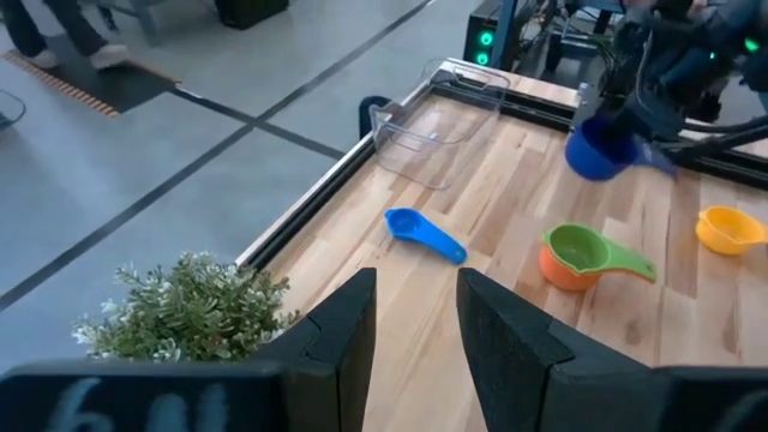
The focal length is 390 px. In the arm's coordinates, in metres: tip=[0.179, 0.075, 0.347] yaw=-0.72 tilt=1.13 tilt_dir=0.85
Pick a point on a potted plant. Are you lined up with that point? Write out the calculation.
Potted plant: at (198, 313)
Going straight down, the gripper lands: below the image
Gap right in the image ≈ -0.138 m
Gap up in the image ≈ 0.075 m
Image right, in the arm's axes = (cos(yaw), sin(yaw)) = (cos(-0.72), sin(-0.72)) = (0.752, -0.659)
Image up, in the arm's axes = (-sin(yaw), cos(yaw)) = (0.659, 0.752)
Move = gap right * image right + gap up * image up = -0.138 * (0.752, -0.659) + 0.075 * (0.659, 0.752) = (-0.054, 0.147) m
New position = tip + move = (0.179, 0.075) + (-0.054, 0.147) = (0.125, 0.222) m
Length of the move = sqrt((-0.054)^2 + 0.147^2) = 0.157 m
Lined up (within 0.02 m)? 0.157 >= 0.02, so no
